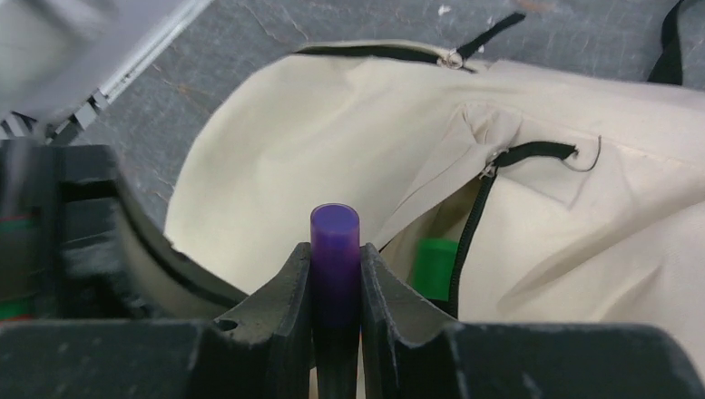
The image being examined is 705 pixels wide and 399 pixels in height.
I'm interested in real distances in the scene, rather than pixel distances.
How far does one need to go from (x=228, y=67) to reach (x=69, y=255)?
330 mm

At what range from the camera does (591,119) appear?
222 millimetres

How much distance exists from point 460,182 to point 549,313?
0.075 m

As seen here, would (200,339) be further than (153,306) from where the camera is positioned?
No

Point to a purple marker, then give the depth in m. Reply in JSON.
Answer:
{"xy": [334, 232], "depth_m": 0.116}

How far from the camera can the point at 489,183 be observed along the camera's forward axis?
19.8 cm

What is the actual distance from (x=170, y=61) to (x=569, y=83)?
35.0cm

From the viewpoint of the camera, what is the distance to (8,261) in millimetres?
68

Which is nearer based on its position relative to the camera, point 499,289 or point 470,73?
point 499,289

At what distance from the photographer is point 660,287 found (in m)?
0.174

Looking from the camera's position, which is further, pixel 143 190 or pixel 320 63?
pixel 143 190

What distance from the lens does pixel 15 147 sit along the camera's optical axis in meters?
0.098

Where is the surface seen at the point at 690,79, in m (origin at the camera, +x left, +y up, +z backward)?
(-0.234, 0.083, -0.278)

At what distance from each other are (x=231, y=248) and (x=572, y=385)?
26.1cm

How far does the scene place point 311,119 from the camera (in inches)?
10.85

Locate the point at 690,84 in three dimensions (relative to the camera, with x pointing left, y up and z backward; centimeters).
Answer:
(-23.4, 7.9, -27.8)

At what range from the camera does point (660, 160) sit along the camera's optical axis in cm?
20.9

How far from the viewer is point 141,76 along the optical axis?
15.34 inches
